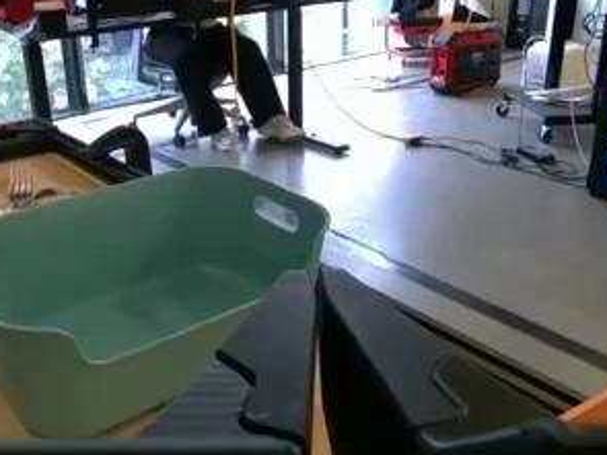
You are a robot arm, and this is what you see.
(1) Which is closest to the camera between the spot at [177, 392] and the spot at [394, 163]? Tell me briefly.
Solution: The spot at [177, 392] is closest.
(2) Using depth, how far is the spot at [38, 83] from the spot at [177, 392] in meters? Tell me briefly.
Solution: approx 2.62 metres
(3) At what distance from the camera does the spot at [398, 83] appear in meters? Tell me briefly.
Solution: Depth: 4.73 metres.
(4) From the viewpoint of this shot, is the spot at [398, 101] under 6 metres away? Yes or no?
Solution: yes
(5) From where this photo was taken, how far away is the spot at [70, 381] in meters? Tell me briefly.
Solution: I'd estimate 0.31 metres.
